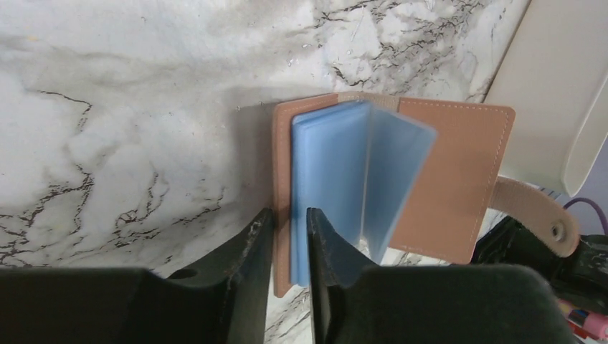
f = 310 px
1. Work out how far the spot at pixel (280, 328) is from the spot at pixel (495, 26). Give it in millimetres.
301 mm
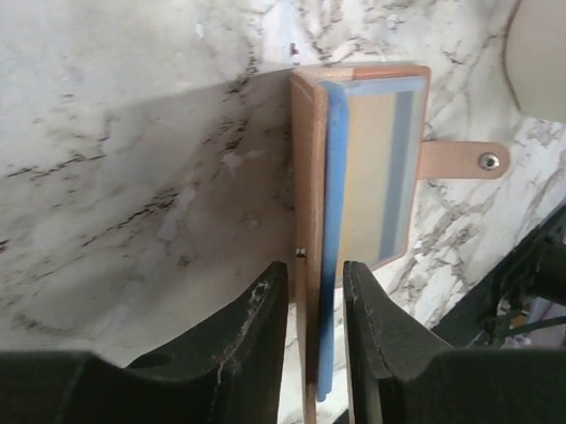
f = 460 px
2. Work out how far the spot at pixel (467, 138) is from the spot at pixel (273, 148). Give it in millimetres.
164 mm
